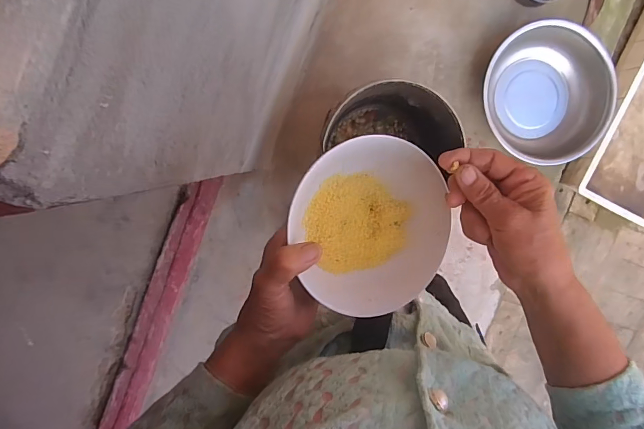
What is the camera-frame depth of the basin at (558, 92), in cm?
119.2
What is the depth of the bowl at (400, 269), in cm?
37.4
